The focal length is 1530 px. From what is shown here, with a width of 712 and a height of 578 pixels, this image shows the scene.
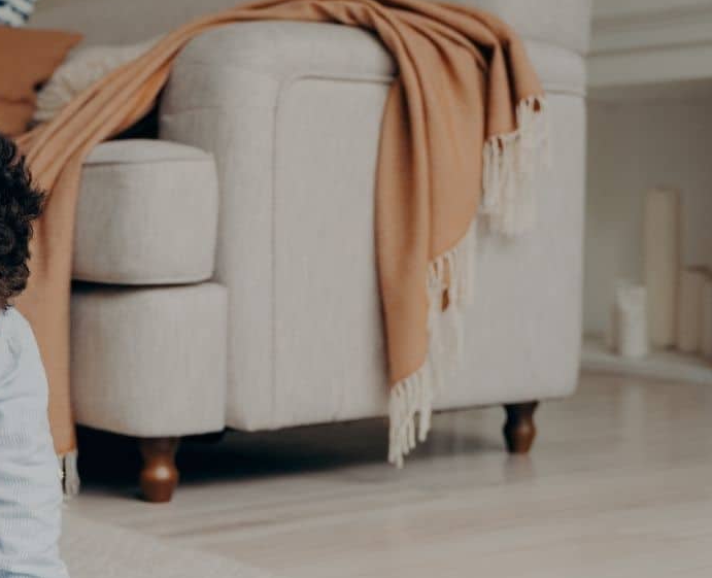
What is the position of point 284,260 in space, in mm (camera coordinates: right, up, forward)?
(-96, 39, 2064)

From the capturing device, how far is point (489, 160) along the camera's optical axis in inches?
86.2

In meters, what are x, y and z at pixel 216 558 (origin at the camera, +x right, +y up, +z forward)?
(-0.14, -0.28, 1.58)

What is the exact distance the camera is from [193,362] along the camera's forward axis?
1.96 meters

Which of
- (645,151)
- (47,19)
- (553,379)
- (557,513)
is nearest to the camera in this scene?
(557,513)

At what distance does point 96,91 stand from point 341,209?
38cm

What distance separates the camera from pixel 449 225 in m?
2.13

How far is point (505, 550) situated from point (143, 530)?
42 centimetres

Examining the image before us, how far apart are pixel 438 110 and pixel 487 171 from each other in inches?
5.1

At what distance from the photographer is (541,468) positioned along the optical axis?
7.48 feet

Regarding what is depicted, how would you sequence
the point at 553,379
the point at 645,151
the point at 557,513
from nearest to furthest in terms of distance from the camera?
the point at 557,513 < the point at 553,379 < the point at 645,151

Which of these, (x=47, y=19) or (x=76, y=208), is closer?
(x=76, y=208)

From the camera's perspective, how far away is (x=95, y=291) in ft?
6.58

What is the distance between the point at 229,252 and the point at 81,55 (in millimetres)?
829

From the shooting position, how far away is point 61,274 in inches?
76.1

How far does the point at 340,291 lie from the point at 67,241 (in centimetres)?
40

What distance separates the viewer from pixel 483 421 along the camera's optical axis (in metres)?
2.83

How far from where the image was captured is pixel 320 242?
210 centimetres

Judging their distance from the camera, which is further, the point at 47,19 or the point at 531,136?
the point at 47,19

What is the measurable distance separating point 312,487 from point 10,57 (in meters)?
1.07

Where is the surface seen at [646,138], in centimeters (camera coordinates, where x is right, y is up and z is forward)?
(73, 38, 392)

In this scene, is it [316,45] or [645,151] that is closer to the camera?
[316,45]

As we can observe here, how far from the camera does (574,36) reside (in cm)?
244
